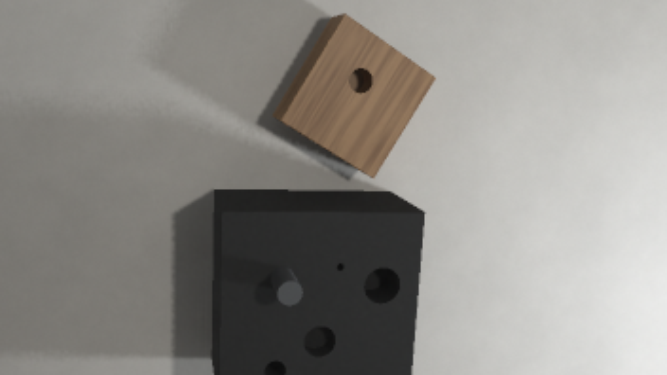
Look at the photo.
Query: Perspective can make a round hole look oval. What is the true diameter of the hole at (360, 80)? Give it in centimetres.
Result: 1.5 cm.
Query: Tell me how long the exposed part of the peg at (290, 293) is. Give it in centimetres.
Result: 2.8 cm.
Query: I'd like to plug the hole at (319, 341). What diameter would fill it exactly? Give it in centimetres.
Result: 2.0 cm.
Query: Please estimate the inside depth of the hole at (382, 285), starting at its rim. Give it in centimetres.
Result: 2.7 cm.
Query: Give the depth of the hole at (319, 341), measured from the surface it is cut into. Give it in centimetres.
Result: 1.4 cm.
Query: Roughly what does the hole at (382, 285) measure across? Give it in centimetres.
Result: 2.3 cm.
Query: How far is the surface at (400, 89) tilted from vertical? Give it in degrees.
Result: 90°.
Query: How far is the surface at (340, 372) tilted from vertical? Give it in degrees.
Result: 90°.
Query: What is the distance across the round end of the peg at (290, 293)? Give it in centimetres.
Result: 1.4 cm.
